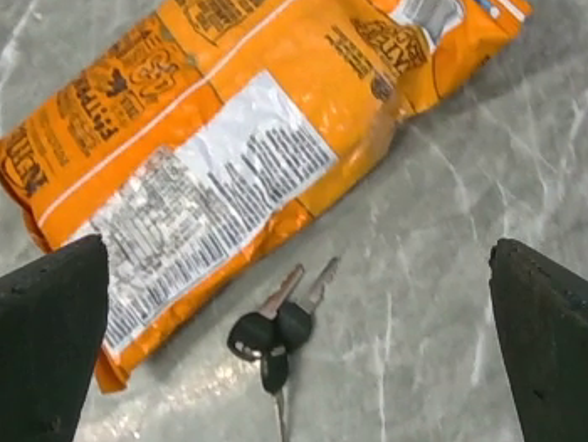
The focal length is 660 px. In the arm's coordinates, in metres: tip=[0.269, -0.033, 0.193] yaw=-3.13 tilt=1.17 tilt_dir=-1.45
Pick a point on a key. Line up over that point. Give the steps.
Key: pixel (251, 336)
Going straight down, the gripper lands at: (412, 309)
Offset right in the image ≈ -0.076 m
Offset up in the image ≈ -0.013 m
Image right, in the arm's axes = (cos(yaw), sin(yaw)) = (cos(-3.13), sin(-3.13)) = (-1.000, -0.012)
Image up, in the arm's axes = (-sin(yaw), cos(yaw)) = (0.012, -1.000)
Move = offset right × image right + offset up × image up = -0.076 × (-1.000, -0.012) + (-0.013) × (0.012, -1.000) = (0.076, 0.014) m
Target = tip + move = (0.269, -0.033) + (0.076, 0.014) = (0.345, -0.019) m
Distance to move = √(0.076² + 0.014²) = 0.077 m
Lined up before the move (within 0.02 m)? 0.077 ≥ 0.02, so no
